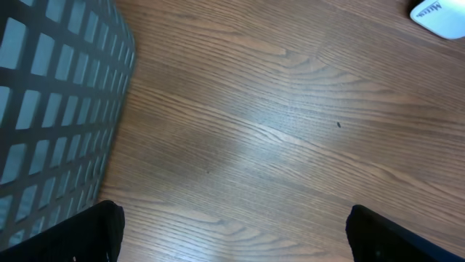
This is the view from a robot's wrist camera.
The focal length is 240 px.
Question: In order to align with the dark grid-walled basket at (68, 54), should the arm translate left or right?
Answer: Left, that's it.

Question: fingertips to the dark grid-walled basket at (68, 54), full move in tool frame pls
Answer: Move the gripper 12.8 cm left, 4.6 cm up and 11.9 cm forward.

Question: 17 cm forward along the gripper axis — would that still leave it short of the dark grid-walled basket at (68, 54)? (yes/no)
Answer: No.

